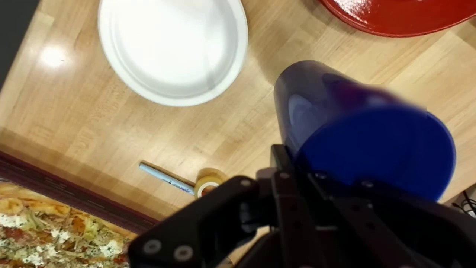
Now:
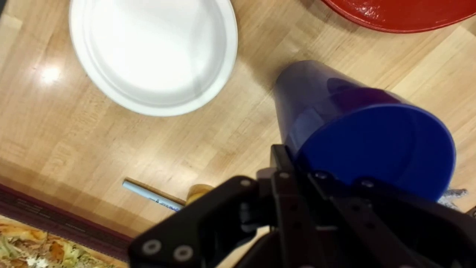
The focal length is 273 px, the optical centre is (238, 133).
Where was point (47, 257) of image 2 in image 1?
[69, 229]
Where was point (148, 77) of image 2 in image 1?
[166, 70]
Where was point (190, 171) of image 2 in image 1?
[200, 156]
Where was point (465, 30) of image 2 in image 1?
[454, 35]
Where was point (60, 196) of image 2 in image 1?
[82, 176]
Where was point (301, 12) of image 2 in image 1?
[305, 15]
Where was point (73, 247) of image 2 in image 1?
[93, 221]
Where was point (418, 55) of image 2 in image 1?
[411, 56]
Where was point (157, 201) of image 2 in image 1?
[169, 183]
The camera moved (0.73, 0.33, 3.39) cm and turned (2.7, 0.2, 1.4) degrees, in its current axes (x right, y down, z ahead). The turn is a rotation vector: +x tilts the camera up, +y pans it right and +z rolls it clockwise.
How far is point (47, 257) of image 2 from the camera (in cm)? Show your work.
In image 1: (69, 229)
Lens distortion: small
Corrected for the turn = (69, 229) rotated by (-2.7, -0.2, -1.4) degrees = (67, 248)
Shift in x = 67 − 47 = 20 px
Pixels from centre = 67 − 238 = -171 px
Depth = (focal length × move right − pixels from centre × move ahead) / shift = (273 × 0.73 − (-171) × 3.39) / 20 = (199.29 − (-579.69)) / 20 = 778.98 / 20 = 38.9 cm
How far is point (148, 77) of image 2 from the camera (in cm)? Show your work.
In image 1: (166, 70)
Lens distortion: small
Corrected for the turn = (166, 70) rotated by (-2.7, -0.2, -1.4) degrees = (164, 85)
Shift in x = 164 − 148 = 16 px
Pixels from centre = 164 − 238 = -74 px
Depth = (focal length × move right − pixels from centre × move ahead) / shift = (273 × 0.73 − (-74) × 3.39) / 16 = (199.29 − (-250.86)) / 16 = 450.15 / 16 = 28.1 cm
